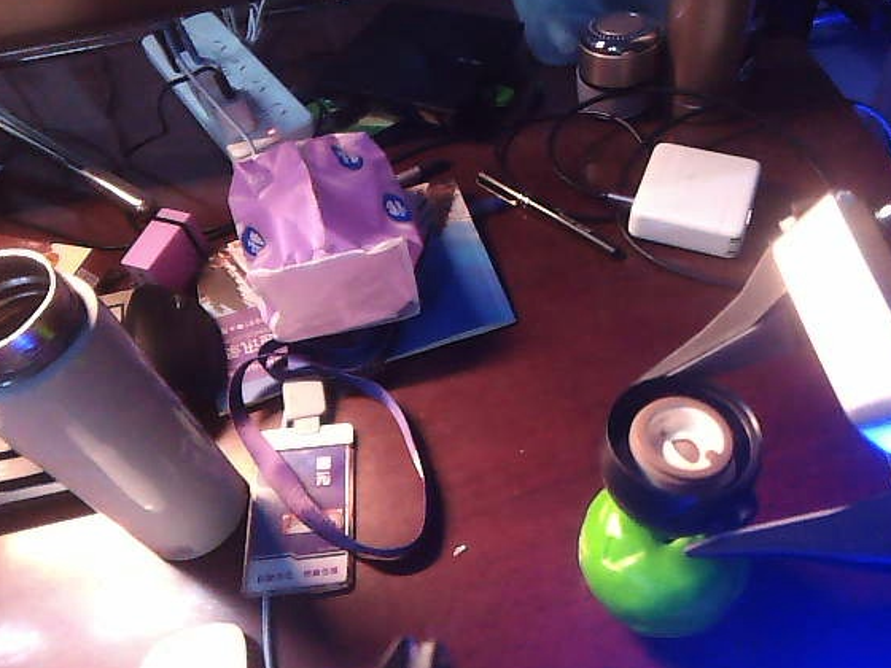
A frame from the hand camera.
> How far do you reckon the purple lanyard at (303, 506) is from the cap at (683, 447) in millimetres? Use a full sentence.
The distance from the purple lanyard to the cap is 233 mm.
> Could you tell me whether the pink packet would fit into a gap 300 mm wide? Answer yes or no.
yes
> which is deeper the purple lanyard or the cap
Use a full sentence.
Between the purple lanyard and the cap, the more distant from the lens is the purple lanyard.
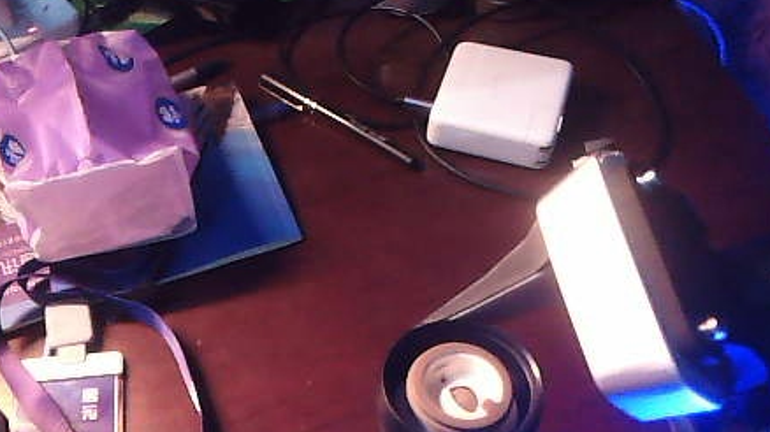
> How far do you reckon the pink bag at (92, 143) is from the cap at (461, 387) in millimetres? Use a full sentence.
The distance from the pink bag to the cap is 239 mm.
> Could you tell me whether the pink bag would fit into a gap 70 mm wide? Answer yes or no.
no
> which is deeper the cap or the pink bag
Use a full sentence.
Between the cap and the pink bag, the more distant from the lens is the pink bag.
